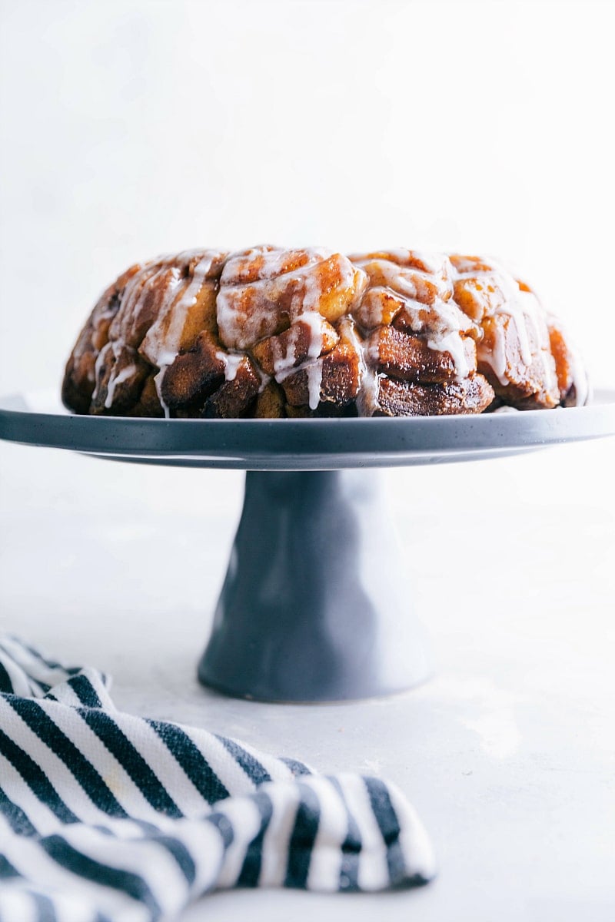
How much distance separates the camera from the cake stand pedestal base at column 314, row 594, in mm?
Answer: About 798 millimeters from the camera.
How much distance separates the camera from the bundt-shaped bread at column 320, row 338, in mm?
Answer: About 711 millimeters from the camera.
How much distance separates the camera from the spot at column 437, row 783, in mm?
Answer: About 691 millimeters from the camera.
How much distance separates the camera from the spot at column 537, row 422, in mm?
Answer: About 670 millimeters from the camera.
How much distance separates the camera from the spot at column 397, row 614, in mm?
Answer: About 813 millimeters from the camera.
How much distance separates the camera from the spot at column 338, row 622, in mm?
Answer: About 797 millimeters from the camera.
